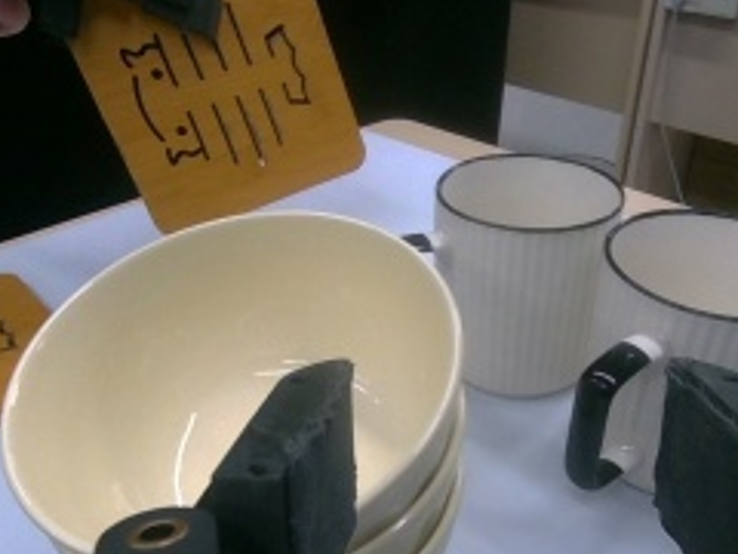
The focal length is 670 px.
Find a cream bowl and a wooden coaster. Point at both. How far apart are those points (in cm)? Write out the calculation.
Cream bowl: at (259, 293), depth ≈ 23.2 cm
Wooden coaster: at (229, 112), depth ≈ 39.0 cm
Offset across the image ≈ 13.9 cm
Depth offset = 39.0 - 23.2 = 15.8 cm
Distance = √(offset across the image² + depth offset²) = √(13.9² + 15.8²) = 21.0 cm
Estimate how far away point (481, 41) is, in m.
1.502
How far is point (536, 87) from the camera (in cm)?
194.3
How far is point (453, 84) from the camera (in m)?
1.600
